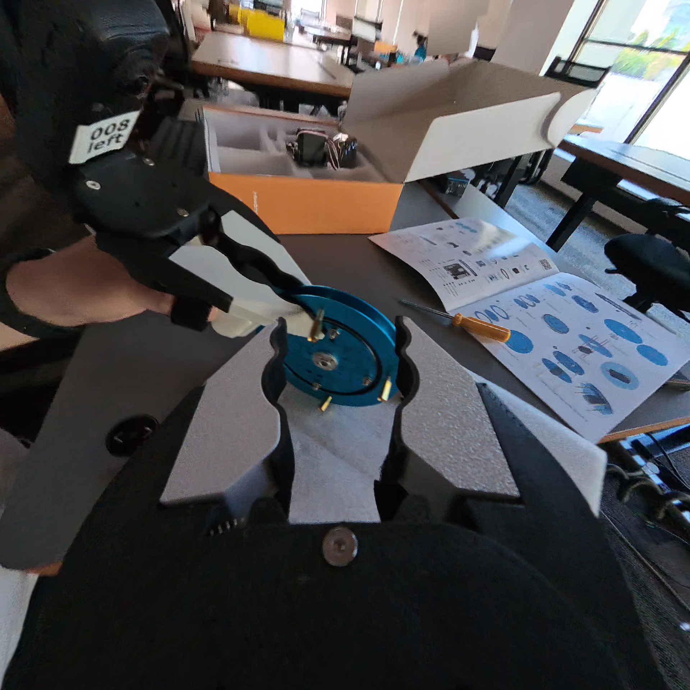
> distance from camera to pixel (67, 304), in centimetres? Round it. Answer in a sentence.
Pixel (67, 304) lies at roughly 20 centimetres from the camera.
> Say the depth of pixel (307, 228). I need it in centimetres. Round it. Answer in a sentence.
In this image, the depth of pixel (307, 228) is roughly 47 centimetres.
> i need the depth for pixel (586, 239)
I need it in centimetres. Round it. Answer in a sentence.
The range from the camera to pixel (586, 239) is 255 centimetres.
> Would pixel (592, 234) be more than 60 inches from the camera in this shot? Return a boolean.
true
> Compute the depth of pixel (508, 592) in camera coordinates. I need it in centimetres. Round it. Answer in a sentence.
The camera sees pixel (508, 592) at a depth of 4 centimetres.
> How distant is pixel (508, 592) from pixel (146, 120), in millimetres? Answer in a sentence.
The estimated distance from pixel (508, 592) to pixel (146, 120) is 2242 millimetres.
